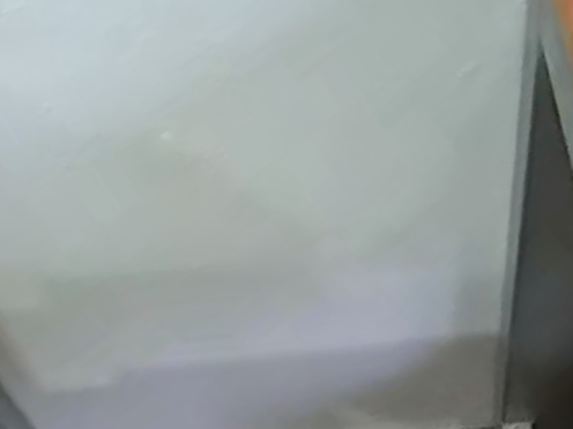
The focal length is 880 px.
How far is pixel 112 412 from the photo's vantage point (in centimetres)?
105.0

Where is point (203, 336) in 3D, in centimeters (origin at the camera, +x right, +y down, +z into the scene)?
(-8.5, 13.0, 95.1)

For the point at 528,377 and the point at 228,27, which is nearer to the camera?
the point at 228,27

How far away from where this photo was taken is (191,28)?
691 millimetres

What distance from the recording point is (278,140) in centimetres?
73.9

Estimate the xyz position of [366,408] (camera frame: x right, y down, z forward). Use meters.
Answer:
(0.097, 0.238, 1.062)

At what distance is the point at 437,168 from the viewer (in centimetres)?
73.3

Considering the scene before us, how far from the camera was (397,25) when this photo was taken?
665mm

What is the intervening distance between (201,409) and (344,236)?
0.371 meters

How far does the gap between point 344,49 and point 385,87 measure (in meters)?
0.042

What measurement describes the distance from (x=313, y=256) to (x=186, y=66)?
0.215 m

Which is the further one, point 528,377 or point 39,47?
point 528,377

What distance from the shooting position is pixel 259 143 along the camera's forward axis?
74.3 centimetres

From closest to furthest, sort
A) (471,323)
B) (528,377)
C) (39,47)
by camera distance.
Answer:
(39,47) < (471,323) < (528,377)

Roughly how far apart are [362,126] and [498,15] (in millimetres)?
147

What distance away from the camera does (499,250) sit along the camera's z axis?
0.801m

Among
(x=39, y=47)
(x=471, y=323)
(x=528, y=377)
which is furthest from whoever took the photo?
(x=528, y=377)

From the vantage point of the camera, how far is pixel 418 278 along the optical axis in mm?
856

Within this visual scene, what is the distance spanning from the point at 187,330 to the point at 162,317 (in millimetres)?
32

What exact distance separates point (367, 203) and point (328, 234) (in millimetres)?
51

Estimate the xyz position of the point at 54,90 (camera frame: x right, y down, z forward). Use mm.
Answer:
(-165, -88, 702)

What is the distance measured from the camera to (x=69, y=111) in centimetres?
71.4

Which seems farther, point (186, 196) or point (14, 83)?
point (186, 196)
